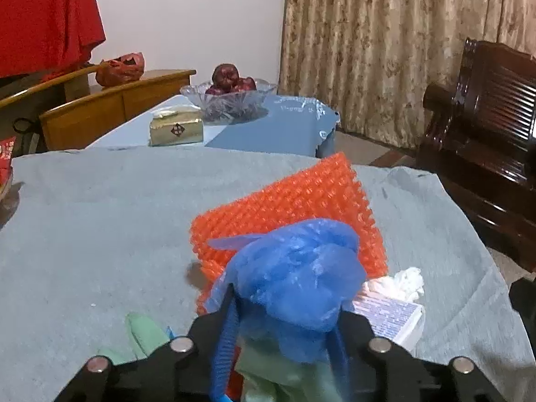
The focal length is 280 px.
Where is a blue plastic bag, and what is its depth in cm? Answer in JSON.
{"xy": [292, 276], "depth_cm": 10.1}
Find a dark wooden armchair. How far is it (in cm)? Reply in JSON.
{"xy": [492, 146], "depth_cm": 131.0}
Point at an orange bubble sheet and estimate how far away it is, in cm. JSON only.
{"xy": [326, 190], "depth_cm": 18.4}
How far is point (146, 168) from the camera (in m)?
0.465
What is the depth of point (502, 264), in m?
0.995
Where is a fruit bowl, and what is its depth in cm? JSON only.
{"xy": [231, 106], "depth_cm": 66.8}
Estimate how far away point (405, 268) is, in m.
0.291
